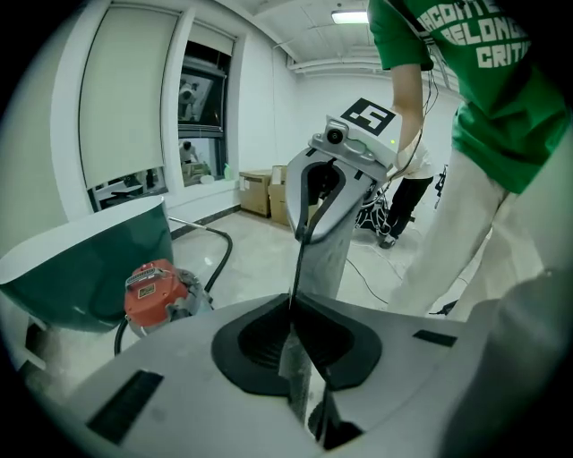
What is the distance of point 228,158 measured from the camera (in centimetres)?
166.0

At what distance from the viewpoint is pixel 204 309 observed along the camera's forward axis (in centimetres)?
41.4

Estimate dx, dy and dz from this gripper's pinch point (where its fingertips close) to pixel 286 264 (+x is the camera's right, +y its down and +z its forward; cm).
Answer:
(-3.0, 22.3, 92.1)

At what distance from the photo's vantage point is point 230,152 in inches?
63.05

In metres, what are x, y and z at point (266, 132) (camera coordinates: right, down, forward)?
(-0.359, -1.473, 1.807)

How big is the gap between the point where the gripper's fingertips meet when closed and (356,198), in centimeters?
10.6

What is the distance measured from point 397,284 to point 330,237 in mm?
1157

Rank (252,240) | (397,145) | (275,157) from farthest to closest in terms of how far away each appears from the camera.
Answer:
1. (275,157)
2. (252,240)
3. (397,145)

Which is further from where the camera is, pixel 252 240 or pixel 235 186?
pixel 235 186

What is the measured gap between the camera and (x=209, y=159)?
157.4 cm

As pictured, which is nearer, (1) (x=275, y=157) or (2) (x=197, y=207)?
(2) (x=197, y=207)

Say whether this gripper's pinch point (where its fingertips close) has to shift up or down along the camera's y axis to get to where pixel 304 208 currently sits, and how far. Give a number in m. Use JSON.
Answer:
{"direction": "up", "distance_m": 0.072}

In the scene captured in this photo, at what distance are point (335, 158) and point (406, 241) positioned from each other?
74.91 inches

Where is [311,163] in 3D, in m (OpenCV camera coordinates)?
(0.024, -0.075, 0.145)

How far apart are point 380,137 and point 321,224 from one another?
118 millimetres

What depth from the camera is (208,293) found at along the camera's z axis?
0.70 metres

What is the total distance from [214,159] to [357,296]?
2.24 metres

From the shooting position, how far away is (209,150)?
1537mm

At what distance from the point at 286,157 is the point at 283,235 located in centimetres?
177.3

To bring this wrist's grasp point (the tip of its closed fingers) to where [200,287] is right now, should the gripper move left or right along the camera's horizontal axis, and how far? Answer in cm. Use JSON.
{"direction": "left", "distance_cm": 35.0}

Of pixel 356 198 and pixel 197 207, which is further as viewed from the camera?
pixel 197 207

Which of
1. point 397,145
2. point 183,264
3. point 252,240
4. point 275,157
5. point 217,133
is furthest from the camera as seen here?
point 275,157

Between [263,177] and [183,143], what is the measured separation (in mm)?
1073

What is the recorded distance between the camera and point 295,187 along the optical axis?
0.438 feet

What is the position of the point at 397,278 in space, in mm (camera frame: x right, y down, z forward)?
(869, 405, 896)

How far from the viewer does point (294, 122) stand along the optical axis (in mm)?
2243

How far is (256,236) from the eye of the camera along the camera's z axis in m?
1.34
